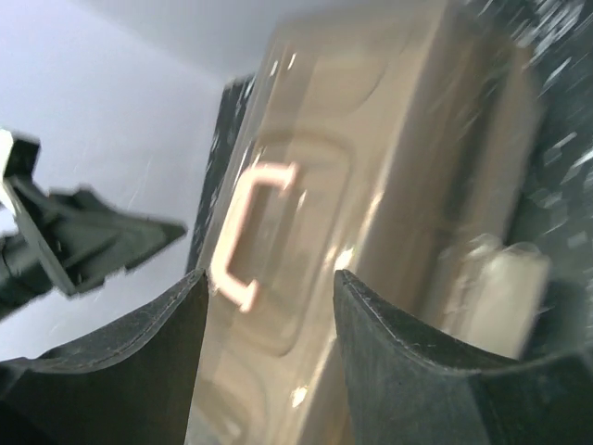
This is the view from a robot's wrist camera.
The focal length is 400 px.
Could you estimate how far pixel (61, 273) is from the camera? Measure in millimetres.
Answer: 306
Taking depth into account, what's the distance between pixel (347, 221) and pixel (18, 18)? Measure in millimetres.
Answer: 668
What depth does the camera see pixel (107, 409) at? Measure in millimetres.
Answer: 60
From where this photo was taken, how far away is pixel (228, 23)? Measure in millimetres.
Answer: 660
